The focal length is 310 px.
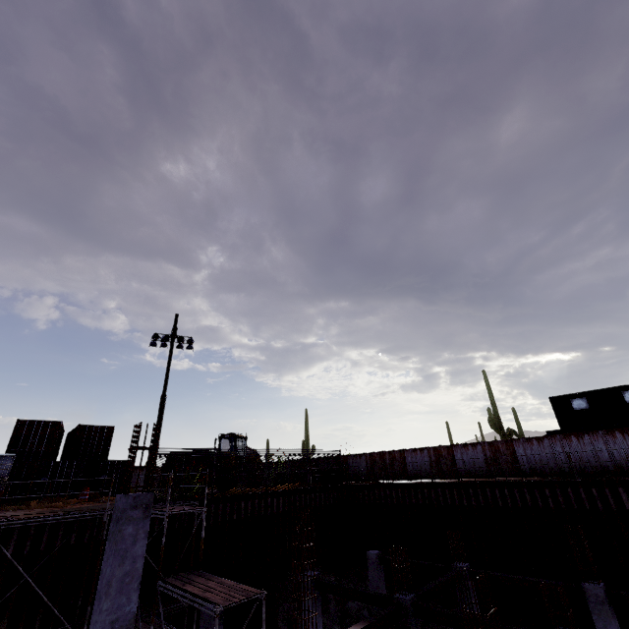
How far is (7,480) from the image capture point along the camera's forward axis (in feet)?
59.3

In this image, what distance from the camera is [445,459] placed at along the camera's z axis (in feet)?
75.6

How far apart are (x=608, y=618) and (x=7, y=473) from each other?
29007 millimetres

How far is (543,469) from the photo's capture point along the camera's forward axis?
1897cm

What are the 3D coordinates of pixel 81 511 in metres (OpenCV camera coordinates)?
(-9.91, 8.37, 13.35)

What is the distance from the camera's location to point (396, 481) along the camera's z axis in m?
26.8

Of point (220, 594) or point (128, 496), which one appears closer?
point (128, 496)

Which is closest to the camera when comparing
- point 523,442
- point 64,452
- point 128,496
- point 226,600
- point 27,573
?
point 128,496

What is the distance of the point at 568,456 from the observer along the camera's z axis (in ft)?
54.6

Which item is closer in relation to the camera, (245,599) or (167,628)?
(245,599)

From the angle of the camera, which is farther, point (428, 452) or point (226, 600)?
point (428, 452)

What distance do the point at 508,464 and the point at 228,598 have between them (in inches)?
742

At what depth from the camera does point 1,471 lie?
18031mm

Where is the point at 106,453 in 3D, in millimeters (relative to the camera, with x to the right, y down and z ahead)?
(-16172, 10820, 24469)

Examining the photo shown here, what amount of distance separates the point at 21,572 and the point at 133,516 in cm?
1113

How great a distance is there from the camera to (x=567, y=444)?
1848 centimetres

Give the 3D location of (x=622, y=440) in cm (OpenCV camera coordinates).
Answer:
(1661, 681, 1695)

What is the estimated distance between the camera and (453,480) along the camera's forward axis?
23.1 m

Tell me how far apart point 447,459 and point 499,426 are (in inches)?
462

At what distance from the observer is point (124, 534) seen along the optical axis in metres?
6.41

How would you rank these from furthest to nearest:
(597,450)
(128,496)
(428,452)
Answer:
(428,452) > (597,450) > (128,496)

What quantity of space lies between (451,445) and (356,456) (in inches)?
352

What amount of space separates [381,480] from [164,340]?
2035 cm
